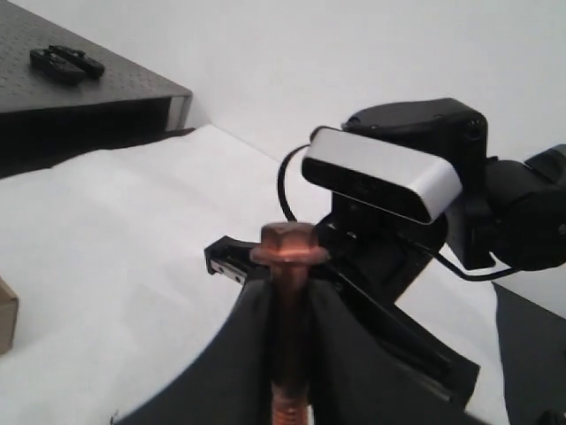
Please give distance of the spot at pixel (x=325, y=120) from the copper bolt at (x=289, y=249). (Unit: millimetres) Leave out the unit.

686

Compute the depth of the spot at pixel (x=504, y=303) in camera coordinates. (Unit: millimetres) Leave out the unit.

652

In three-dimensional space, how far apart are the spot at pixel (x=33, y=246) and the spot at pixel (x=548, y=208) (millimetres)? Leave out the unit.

424

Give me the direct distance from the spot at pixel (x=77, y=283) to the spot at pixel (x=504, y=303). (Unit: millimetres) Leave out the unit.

578

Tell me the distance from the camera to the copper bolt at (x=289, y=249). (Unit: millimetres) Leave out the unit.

105

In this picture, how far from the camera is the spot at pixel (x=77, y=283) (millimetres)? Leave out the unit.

395

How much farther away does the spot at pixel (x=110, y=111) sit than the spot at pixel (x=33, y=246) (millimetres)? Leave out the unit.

260

